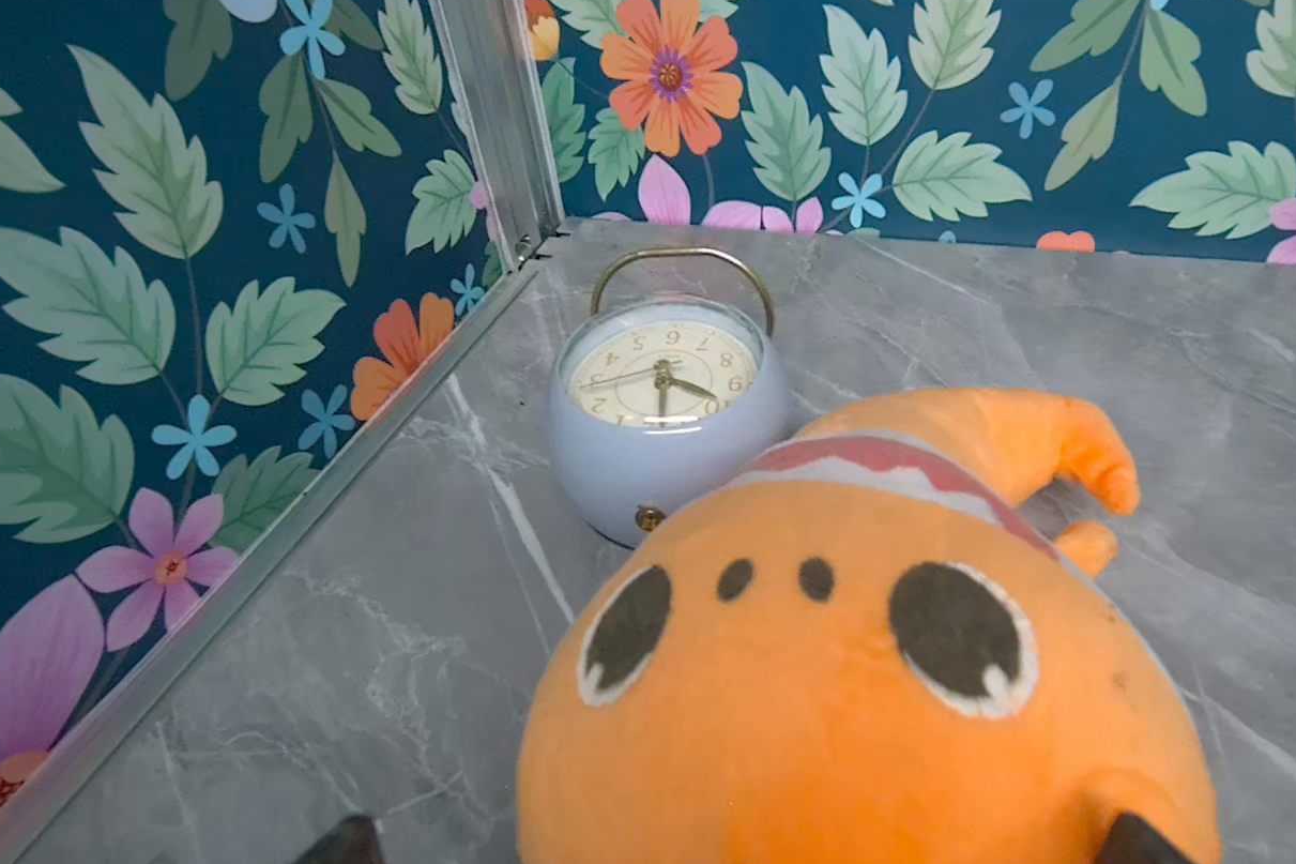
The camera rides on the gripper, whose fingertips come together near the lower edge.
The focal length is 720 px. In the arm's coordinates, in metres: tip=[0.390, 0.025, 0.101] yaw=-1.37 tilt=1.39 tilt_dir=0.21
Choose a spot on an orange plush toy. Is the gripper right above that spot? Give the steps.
Orange plush toy: pixel (862, 744)
Where the gripper would land: (754, 850)
Gap right in the image ≈ 0.015 m
Gap up in the image ≈ 0.007 m
Image right, in the arm's axes = (cos(yaw), sin(yaw)) = (cos(-1.37), sin(-1.37)) = (0.199, -0.980)
Image up, in the arm's axes = (-sin(yaw), cos(yaw)) = (0.980, 0.199)
Move = gap right × image right + gap up × image up = 0.015 × (0.199, -0.980) + 0.007 × (0.980, 0.199) = (0.010, -0.013) m
New position = tip + move = (0.390, 0.025) + (0.010, -0.013) = (0.400, 0.012) m
Length of the move = √(0.010² + (-0.013)²) = 0.016 m
Lined up (within 0.02 m)? 0.016 < 0.02, so yes
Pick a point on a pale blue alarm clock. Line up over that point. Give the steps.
Pale blue alarm clock: pixel (668, 419)
Where the gripper would land: (754, 850)
Gap right in the image ≈ -0.031 m
Gap up in the image ≈ 0.150 m
Image right, in the arm's axes = (cos(yaw), sin(yaw)) = (cos(-1.37), sin(-1.37)) = (0.199, -0.980)
Image up, in the arm's axes = (-sin(yaw), cos(yaw)) = (0.980, 0.199)
Move = gap right × image right + gap up × image up = -0.031 × (0.199, -0.980) + 0.150 × (0.980, 0.199) = (0.141, 0.060) m
New position = tip + move = (0.390, 0.025) + (0.141, 0.060) = (0.531, 0.085) m
Length of the move = √(0.141² + 0.060²) = 0.153 m
Lined up already (within 0.02 m)? 0.153 ≥ 0.02, so no
